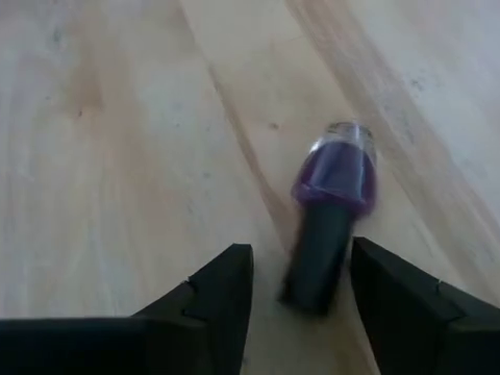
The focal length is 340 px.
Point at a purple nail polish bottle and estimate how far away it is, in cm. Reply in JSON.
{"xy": [333, 192], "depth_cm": 10.0}
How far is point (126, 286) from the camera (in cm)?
9.9
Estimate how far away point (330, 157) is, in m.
0.106
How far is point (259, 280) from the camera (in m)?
0.099
